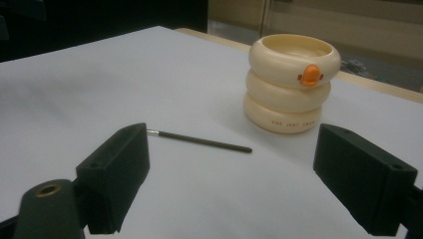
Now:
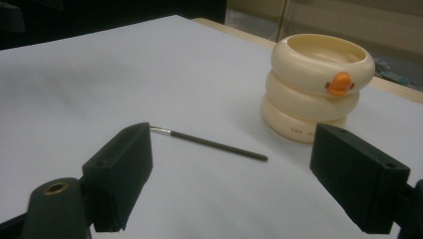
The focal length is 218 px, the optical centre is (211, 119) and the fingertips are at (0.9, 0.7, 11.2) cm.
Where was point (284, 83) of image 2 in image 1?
[262, 79]
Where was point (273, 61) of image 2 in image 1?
[251, 60]
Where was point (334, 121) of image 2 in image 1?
[311, 112]
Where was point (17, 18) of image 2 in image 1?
[2, 29]
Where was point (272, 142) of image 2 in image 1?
[255, 135]
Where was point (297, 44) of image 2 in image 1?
[272, 43]
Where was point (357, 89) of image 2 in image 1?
[327, 79]
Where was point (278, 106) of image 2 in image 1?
[259, 101]
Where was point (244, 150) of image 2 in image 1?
[229, 144]
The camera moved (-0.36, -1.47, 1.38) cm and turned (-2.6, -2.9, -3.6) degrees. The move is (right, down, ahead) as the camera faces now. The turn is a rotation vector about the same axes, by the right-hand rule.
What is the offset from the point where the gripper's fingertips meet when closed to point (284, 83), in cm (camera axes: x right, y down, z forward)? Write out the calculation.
In image 1: (262, 79)
Lens distortion: small
With the camera's turn undone = (262, 79) rotated by (2.6, 2.9, 3.6) degrees = (277, 72)
Parallax in y = 72 - 83 = -11 px
Pixels from centre = 72 - 119 = -47 px
Depth = (focal length * move down - pixels from centre * move ahead) / parallax = (218 * (-1.47) - (-47) * 1.38) / (-11) = (-320.46 - (-64.86)) / (-11) = -255.6 / (-11) = 23.2 cm
Right of the camera = (x - centre x) * depth / focal length = (284 - 211) * 23.2 / 218 = 7.8 cm
Down from the camera = (y - centre y) * depth / focal length = (83 - 119) * 23.2 / 218 = -3.8 cm
Offset = (right, down, depth) - fingertips = (7.8, -3.8, 23.2) - (0.9, 0.7, 11.2) = (6.9, -4.5, 12.0) cm
Would the fingertips close on that exact spot? no
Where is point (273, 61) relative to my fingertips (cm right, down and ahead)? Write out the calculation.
In image 1: (251, 60)
Lens distortion: small
With the camera's turn undone = (251, 60) rotated by (2.6, 2.9, 3.6) degrees = (267, 52)
Parallax in y = 52 - 61 = -9 px, too small to triangulate
Estimated depth: about 23.5 cm
Right of the camera = (x - centre x) * depth / focal length = (273 - 211) * 23.5 / 218 = 6.7 cm
Down from the camera = (y - centre y) * depth / focal length = (61 - 119) * 23.5 / 218 = -6.3 cm
Offset = (right, down, depth) - fingertips = (6.7, -6.3, 23.5) - (0.9, 0.7, 11.2) = (5.8, -7.0, 12.3) cm
Would the fingertips close on that exact spot? no
